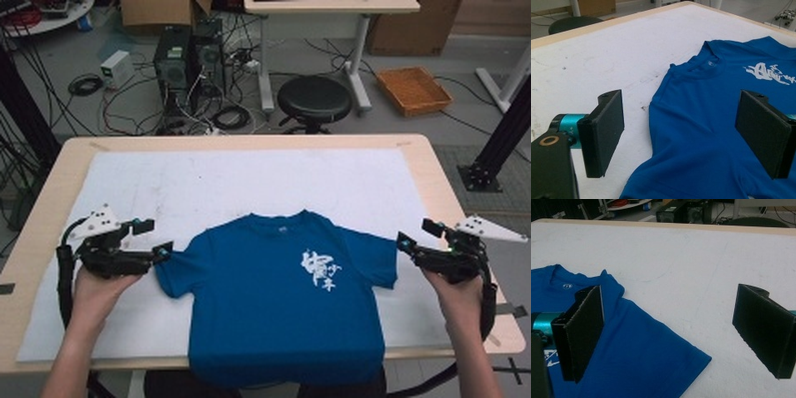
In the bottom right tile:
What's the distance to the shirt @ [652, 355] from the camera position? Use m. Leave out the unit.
0.192

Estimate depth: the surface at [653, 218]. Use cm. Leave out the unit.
210.7

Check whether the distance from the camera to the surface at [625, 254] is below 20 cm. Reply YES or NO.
NO

